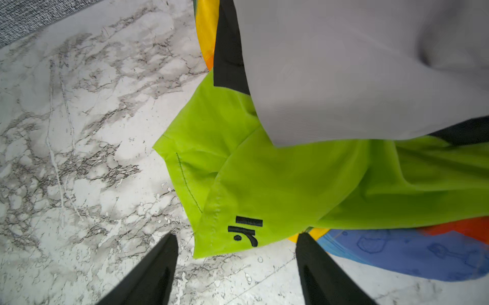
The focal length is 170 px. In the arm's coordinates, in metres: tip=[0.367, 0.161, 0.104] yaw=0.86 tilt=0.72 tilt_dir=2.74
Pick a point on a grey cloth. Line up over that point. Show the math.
Grey cloth: at (357, 69)
Where the gripper would land: (254, 221)
Offset right in the picture ≈ 0.068 m
Offset up in the picture ≈ 0.085 m
Picture right, in the arm's axes = (cos(yaw), sin(yaw)) = (cos(0.86), sin(0.86)) = (0.652, 0.758)
Picture up, in the arm's axes = (-sin(yaw), cos(yaw)) = (-0.758, 0.652)
Move = offset right × picture right + offset up × picture up = 0.068 × (0.652, 0.758) + 0.085 × (-0.758, 0.652) = (-0.020, 0.107) m
New position = tip + move = (0.367, 0.161) + (-0.020, 0.107) = (0.347, 0.268) m
Distance to move = √((-0.020)² + 0.107²) = 0.109 m
Lined up before the move (within 0.02 m)? 0.109 ≥ 0.02, so no
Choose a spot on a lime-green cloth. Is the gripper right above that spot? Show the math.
Lime-green cloth: at (418, 182)
Where the gripper would land: (254, 221)
Offset right in the picture ≈ 0.119 m
Offset up in the picture ≈ 0.031 m
Picture right, in the arm's axes = (cos(yaw), sin(yaw)) = (cos(0.86), sin(0.86)) = (0.652, 0.758)
Picture up, in the arm's axes = (-sin(yaw), cos(yaw)) = (-0.758, 0.652)
Move = offset right × picture right + offset up × picture up = 0.119 × (0.652, 0.758) + 0.031 × (-0.758, 0.652) = (0.054, 0.110) m
New position = tip + move = (0.367, 0.161) + (0.054, 0.110) = (0.421, 0.271) m
Distance to move = √(0.054² + 0.110²) = 0.123 m
Lined up (within 0.02 m)? 0.123 ≥ 0.02, so no
